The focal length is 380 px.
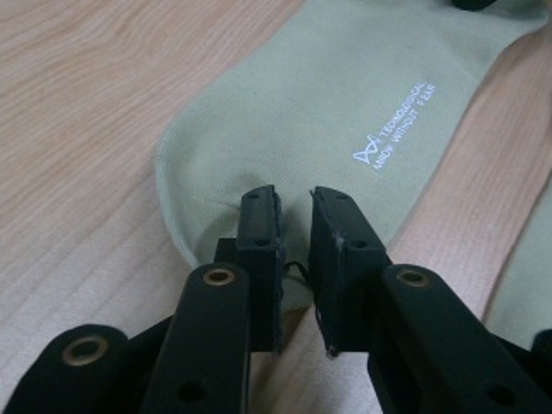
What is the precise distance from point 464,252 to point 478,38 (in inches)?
3.64

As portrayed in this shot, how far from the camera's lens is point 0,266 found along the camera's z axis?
0.332 ft

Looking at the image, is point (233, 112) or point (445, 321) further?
point (233, 112)

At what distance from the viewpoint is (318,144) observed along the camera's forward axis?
11.4 centimetres

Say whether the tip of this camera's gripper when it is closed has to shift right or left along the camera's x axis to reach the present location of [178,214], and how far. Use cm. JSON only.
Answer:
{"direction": "left", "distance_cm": 3.1}

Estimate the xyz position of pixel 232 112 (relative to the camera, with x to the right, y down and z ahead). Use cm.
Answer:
(-1.4, -2.9, 11.4)

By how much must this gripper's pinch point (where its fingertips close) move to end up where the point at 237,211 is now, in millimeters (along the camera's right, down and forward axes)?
(-15, -6, -14)

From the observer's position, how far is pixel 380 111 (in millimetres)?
127

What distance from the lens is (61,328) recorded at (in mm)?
97

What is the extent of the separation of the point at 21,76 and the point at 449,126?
15.5 cm

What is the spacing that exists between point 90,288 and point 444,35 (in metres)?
0.16

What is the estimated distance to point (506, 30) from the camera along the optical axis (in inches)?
6.25

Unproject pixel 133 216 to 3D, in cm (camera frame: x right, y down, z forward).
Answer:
(-4.3, 0.3, 11.2)

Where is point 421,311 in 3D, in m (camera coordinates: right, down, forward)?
(0.023, 0.017, 0.061)

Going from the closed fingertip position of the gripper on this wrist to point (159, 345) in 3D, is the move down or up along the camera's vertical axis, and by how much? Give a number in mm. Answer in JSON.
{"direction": "down", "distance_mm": 16}

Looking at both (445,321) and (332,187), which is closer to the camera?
(445,321)

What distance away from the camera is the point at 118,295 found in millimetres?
102

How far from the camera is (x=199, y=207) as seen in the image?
0.10m

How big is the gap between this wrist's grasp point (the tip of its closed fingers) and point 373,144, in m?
0.04

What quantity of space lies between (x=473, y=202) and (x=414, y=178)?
0.02 m

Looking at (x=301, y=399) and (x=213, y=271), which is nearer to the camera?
(x=213, y=271)

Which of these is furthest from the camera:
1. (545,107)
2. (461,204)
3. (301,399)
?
(545,107)

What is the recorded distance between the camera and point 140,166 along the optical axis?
0.392 ft

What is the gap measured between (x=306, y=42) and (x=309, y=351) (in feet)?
0.37

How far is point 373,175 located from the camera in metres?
0.12

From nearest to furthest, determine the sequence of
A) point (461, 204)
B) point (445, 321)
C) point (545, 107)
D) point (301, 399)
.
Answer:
point (445, 321) < point (301, 399) < point (461, 204) < point (545, 107)

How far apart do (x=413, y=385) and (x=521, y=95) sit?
5.50 inches
